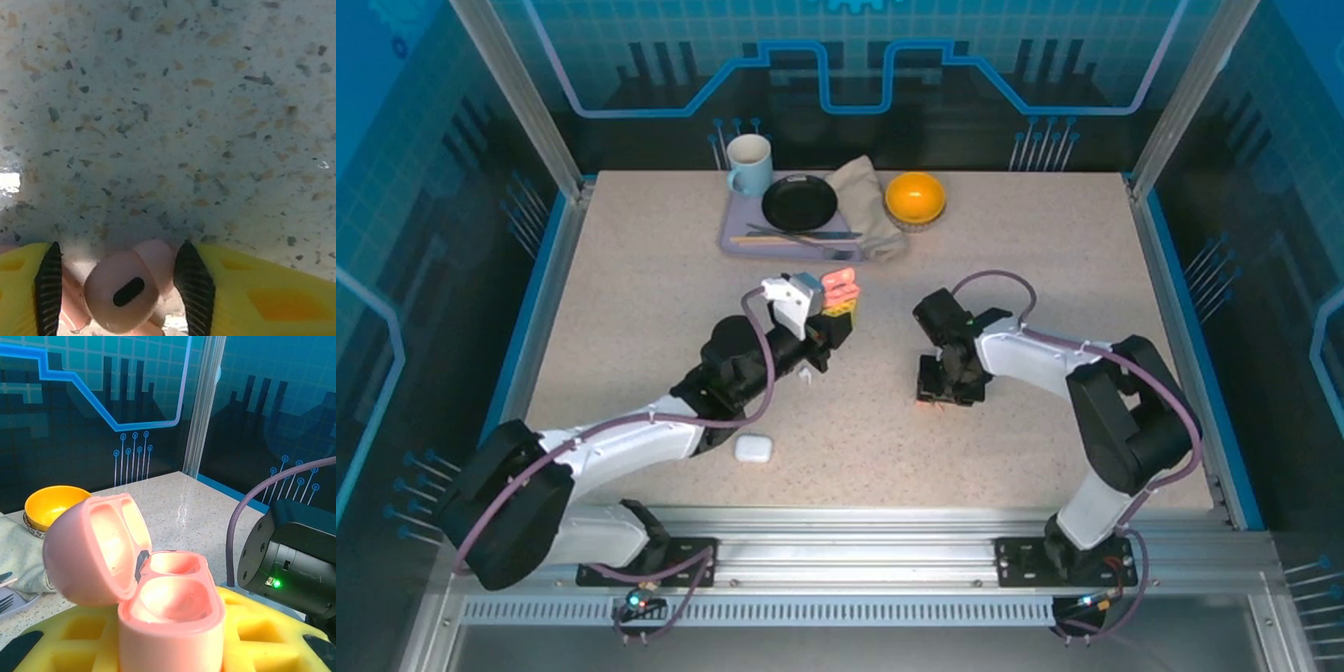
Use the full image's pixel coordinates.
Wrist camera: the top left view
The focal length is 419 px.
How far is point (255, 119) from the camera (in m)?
0.083
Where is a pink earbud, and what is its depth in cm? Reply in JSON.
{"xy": [125, 288], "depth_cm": 8.6}
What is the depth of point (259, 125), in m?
0.083
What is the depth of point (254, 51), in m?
0.078
